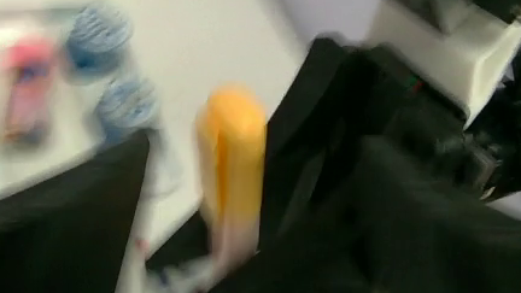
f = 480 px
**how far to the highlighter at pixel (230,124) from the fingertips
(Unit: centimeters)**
1.6

